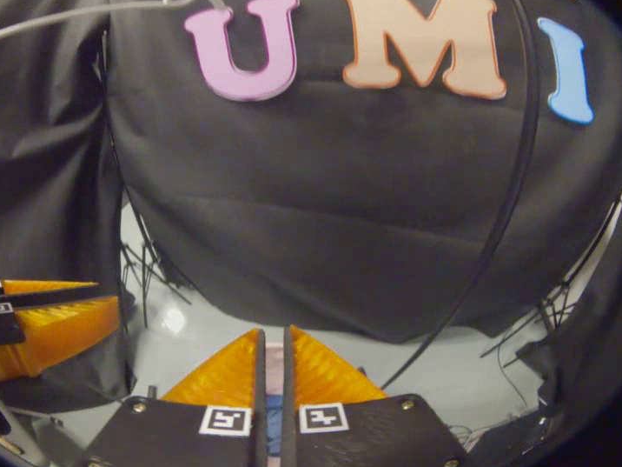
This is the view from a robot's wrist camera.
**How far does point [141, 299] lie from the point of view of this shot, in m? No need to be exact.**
Roughly 1.04 meters.

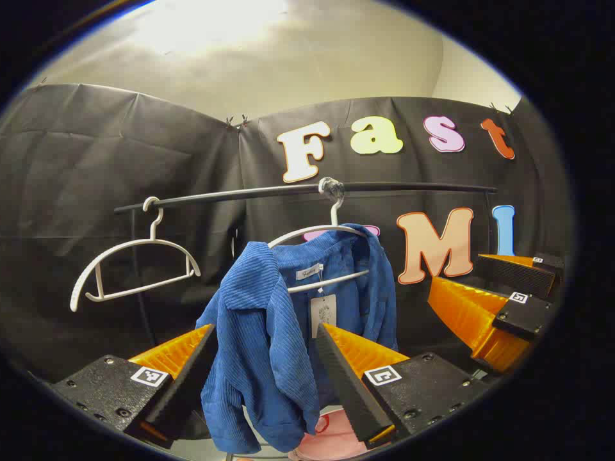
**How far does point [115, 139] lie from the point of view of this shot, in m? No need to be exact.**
Roughly 0.39 meters.

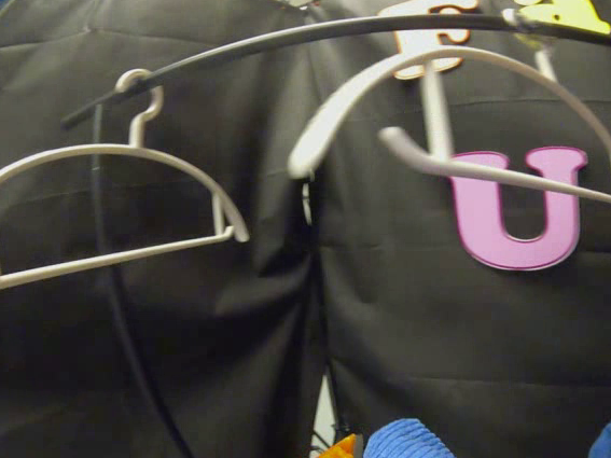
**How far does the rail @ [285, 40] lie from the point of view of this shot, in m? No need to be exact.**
Roughly 0.23 meters.

